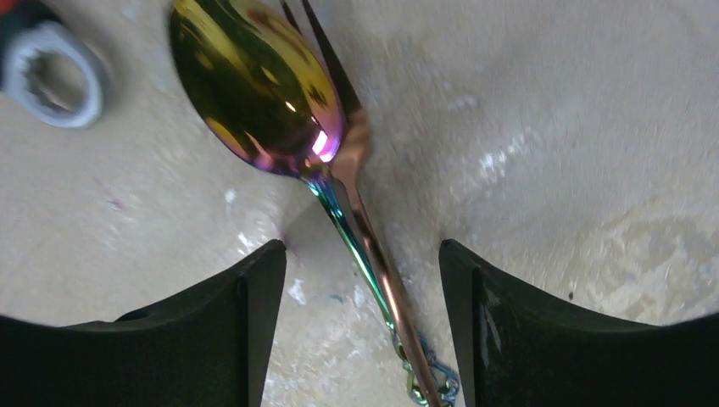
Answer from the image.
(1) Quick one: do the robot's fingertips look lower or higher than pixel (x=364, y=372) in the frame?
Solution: higher
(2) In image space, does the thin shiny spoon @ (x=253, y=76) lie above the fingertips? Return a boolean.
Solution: true
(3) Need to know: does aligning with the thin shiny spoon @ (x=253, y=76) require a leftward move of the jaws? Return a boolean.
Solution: true
